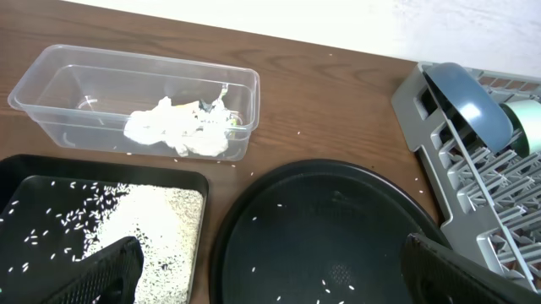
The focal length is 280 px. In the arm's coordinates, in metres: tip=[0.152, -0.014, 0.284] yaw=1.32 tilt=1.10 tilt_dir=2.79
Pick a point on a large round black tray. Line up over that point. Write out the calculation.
Large round black tray: at (338, 212)
Where the gripper would land: below the picture
Gap right in the picture ≈ 0.163 m
Gap up in the picture ≈ 0.150 m
Picture right, in the arm's axes = (cos(yaw), sin(yaw)) = (cos(1.32), sin(1.32)) = (0.248, 0.969)
Picture up, in the arm's axes = (-sin(yaw), cos(yaw)) = (-0.969, 0.248)
Move = gap right × picture right + gap up × picture up = 0.163 × (0.248, 0.969) + 0.150 × (-0.969, 0.248) = (-0.105, 0.195) m
Goal = tip + move = (0.152, -0.014) + (-0.105, 0.195) = (0.047, 0.181) m
Distance to move = √((-0.105)² + 0.195²) = 0.221 m
Lined up before the move (within 0.02 m)? 0.221 ≥ 0.02, so no
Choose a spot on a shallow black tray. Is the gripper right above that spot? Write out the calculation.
Shallow black tray: at (51, 165)
Where the gripper would land: below the picture
Gap right in the picture ≈ -0.258 m
Gap up in the picture ≈ 0.178 m
Picture right, in the arm's axes = (cos(yaw), sin(yaw)) = (cos(1.32), sin(1.32)) = (0.248, 0.969)
Picture up, in the arm's axes = (-sin(yaw), cos(yaw)) = (-0.969, 0.248)
Move = gap right × picture right + gap up × picture up = -0.258 × (0.248, 0.969) + 0.178 × (-0.969, 0.248) = (-0.236, -0.206) m
Goal = tip + move = (0.152, -0.014) + (-0.236, -0.206) = (-0.084, -0.220) m
Distance to move = √((-0.236)² + (-0.206)²) = 0.313 m
Lined up (within 0.02 m)? 0.313 ≥ 0.02, so no
